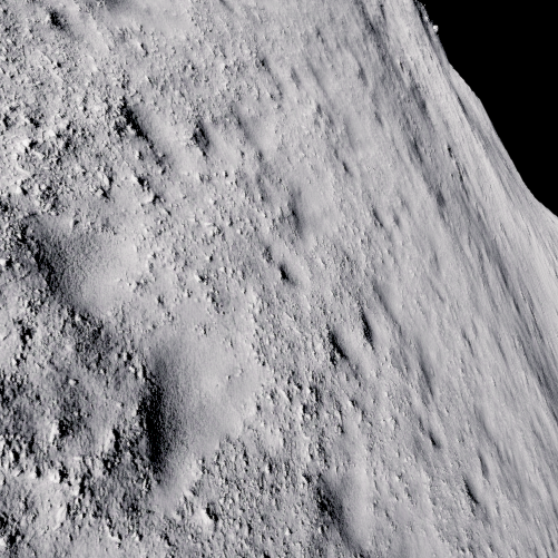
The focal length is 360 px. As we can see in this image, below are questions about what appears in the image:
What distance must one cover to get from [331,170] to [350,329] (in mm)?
3612

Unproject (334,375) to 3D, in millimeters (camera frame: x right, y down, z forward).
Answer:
(794, 1414, 5149)

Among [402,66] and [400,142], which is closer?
[400,142]

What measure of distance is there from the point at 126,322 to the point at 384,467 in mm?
4166

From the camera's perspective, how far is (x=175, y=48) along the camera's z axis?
5.61 meters

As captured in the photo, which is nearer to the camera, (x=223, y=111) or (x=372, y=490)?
(x=372, y=490)

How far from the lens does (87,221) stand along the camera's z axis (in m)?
3.44

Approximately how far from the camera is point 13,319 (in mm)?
2660

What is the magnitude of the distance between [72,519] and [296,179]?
580cm

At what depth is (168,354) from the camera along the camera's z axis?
347cm

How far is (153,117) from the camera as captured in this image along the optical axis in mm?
4647

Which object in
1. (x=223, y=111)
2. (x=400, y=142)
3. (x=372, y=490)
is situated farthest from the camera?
(x=400, y=142)

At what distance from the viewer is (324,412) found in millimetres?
4690

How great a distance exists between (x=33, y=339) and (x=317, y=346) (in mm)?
3536

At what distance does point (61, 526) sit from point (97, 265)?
2.11m

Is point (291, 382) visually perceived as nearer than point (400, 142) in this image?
Yes

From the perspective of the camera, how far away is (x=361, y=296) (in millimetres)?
6632

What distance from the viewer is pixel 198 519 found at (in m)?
2.98

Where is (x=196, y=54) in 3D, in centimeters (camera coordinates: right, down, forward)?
(-137, -367, 595)

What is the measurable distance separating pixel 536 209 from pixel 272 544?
42.4 m

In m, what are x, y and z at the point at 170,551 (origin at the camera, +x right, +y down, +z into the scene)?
(-0.87, 2.19, 2.72)

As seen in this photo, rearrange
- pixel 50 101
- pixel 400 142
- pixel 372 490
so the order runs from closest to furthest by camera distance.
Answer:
pixel 50 101
pixel 372 490
pixel 400 142

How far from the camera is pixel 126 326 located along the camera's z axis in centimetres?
328
